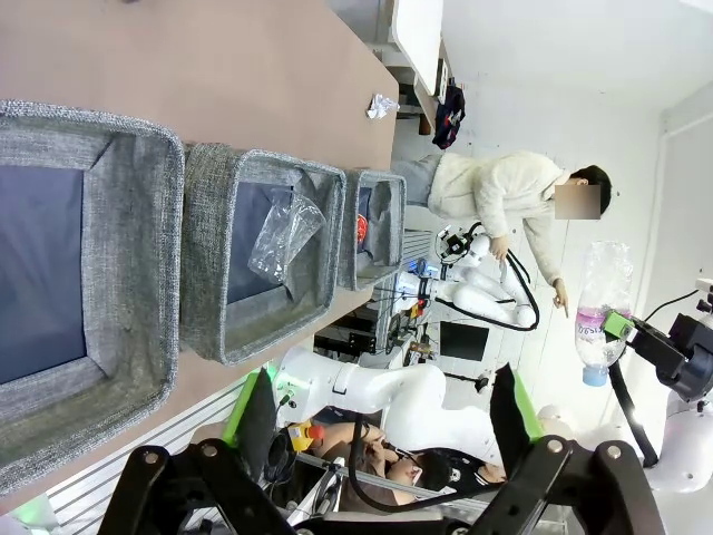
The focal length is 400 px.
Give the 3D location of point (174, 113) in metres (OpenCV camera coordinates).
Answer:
(-0.185, -0.160, 0.352)

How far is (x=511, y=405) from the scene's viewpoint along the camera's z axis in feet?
0.387

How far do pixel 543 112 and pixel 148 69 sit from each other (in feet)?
11.523

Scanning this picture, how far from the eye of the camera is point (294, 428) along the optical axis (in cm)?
100.7

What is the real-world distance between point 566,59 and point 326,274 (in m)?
2.791

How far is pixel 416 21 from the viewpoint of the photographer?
1.111m

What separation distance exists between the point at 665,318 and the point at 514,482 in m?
3.347

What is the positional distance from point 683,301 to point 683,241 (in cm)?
46.8

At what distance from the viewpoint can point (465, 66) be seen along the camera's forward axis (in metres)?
3.070

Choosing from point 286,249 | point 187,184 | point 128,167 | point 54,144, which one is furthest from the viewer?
point 286,249

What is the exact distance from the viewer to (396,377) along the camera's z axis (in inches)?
36.70

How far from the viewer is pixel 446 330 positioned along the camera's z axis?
2820 millimetres

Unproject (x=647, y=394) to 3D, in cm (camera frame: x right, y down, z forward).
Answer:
(226.3, 94.6, 250.9)

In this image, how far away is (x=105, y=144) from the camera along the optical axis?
27.0cm

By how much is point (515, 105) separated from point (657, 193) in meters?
1.496

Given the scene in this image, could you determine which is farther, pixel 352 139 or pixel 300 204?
pixel 352 139

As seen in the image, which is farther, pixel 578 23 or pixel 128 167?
pixel 578 23

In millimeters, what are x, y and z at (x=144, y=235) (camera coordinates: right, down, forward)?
(-174, -30, 293)

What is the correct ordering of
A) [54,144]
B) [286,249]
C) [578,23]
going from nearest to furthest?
[54,144]
[286,249]
[578,23]

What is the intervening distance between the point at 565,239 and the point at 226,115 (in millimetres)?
3373

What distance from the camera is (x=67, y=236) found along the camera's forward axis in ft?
0.859

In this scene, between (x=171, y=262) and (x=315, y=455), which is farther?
(x=315, y=455)

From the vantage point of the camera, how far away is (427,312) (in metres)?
2.694
